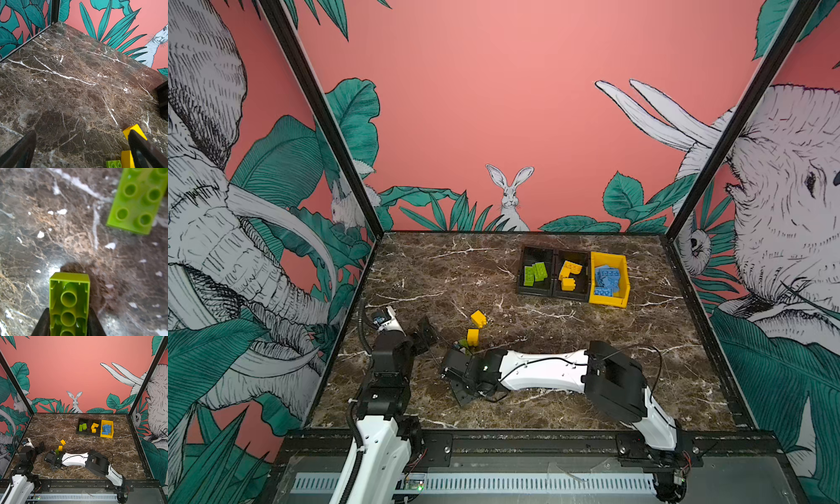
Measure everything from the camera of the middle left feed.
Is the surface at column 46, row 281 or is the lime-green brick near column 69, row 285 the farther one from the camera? the surface at column 46, row 281
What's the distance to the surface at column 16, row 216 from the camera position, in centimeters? 10.0 cm
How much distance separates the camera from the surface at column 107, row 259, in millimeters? 99 mm
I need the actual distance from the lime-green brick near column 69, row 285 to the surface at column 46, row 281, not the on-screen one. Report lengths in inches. 1.5 in
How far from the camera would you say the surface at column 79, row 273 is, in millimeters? 101 mm
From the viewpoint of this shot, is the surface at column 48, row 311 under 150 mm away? yes
